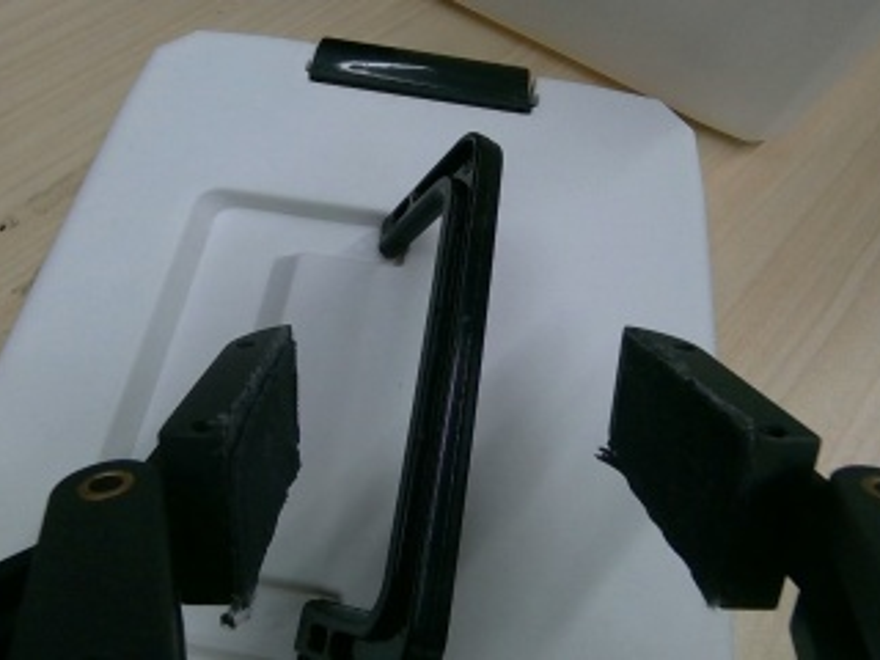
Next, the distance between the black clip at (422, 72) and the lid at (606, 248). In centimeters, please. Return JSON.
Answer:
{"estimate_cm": 7.7}
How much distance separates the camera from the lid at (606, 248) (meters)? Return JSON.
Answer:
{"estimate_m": 0.166}
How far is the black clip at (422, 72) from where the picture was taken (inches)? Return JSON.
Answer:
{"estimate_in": 7.2}
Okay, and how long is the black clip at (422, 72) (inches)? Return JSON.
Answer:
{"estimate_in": 2.7}
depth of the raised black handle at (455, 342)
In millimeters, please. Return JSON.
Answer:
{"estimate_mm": 102}
